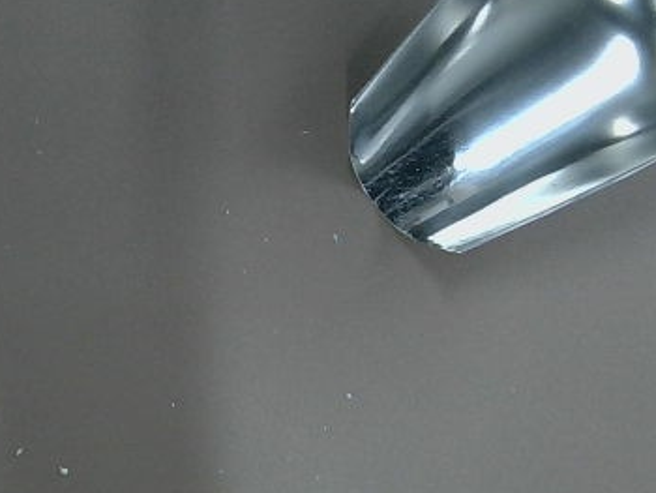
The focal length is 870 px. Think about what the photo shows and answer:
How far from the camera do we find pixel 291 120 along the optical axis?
34.1 centimetres

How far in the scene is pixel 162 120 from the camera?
0.341 meters

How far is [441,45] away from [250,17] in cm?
7.7

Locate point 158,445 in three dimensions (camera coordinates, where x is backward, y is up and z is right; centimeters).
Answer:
(-34.2, -7.9, -6.8)

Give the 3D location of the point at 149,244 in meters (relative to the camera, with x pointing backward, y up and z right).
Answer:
(-0.341, 0.001, -0.071)

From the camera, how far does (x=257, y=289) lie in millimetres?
342

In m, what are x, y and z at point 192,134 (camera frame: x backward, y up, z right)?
(-0.341, 0.044, -0.053)

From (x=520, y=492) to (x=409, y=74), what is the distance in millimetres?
169

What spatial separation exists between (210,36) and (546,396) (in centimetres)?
19.3

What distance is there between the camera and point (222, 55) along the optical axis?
1.118ft

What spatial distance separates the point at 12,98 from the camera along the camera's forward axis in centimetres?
34.0

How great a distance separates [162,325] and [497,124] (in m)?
0.150

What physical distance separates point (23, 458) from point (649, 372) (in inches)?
9.90

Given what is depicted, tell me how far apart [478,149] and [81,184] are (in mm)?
154

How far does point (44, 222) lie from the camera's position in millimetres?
340

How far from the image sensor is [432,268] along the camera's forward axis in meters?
0.342

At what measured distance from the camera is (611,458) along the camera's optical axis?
0.344 metres

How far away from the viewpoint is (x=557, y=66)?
0.320m
